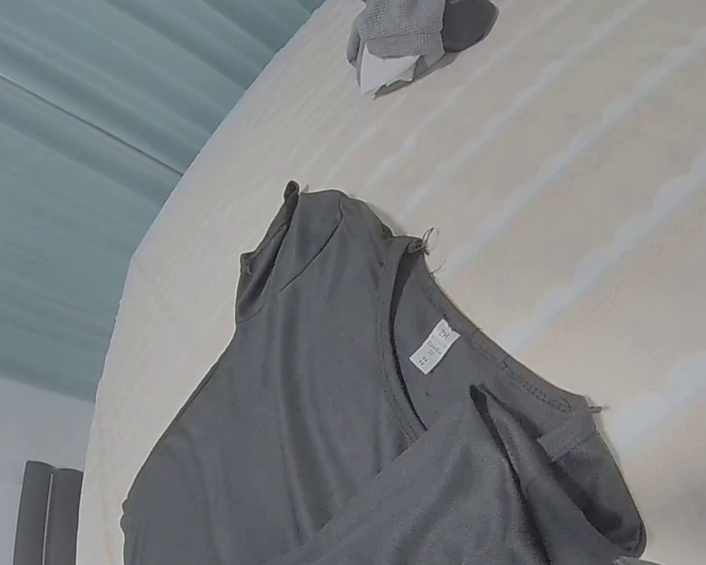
The depth of the point at (203, 210) is 0.917 m.
Looking at the point at (379, 413) and the point at (663, 453), the camera sits closer to the point at (663, 453).
Seen from the camera, the point at (476, 385) lies at a depth of 0.208 m.
The camera sees the point at (198, 52) at a depth of 1.423 m.
Between the point at (115, 273) and the point at (501, 425), the more distant from the lens is the point at (115, 273).
Measured point to point, the point at (379, 413) and the point at (501, 425) are 0.091 m apart.
